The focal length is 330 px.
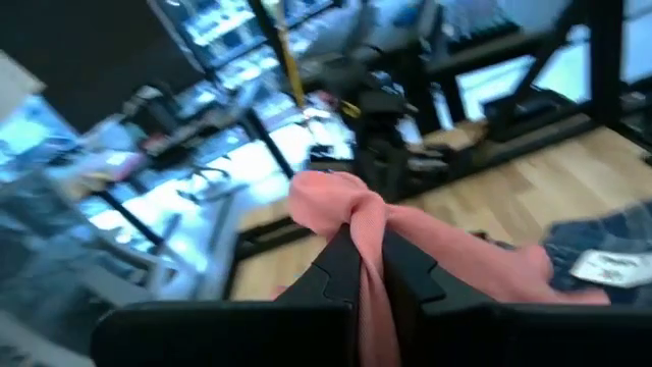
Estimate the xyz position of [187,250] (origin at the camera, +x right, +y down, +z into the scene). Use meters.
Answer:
(-1.163, 0.522, 2.713)

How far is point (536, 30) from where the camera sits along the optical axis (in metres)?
0.681

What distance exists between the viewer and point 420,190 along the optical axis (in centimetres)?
63.0

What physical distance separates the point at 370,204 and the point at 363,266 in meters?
0.025

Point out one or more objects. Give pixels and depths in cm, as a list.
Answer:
- salmon-pink garment (369, 237): 9.1 cm

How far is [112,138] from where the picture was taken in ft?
8.098

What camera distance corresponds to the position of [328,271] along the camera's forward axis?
0.235 ft

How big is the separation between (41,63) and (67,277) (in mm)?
2939

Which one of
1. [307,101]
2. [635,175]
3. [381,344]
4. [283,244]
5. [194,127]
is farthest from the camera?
[194,127]

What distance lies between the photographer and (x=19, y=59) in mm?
3011

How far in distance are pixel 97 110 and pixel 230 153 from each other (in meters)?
1.342

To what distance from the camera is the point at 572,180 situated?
1.647ft

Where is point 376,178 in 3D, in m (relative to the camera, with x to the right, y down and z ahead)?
(0.057, -0.010, 0.398)

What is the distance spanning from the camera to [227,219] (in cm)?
282.6

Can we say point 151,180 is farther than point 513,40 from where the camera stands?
Yes

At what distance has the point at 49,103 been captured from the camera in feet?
10.435

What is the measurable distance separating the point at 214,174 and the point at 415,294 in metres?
3.710
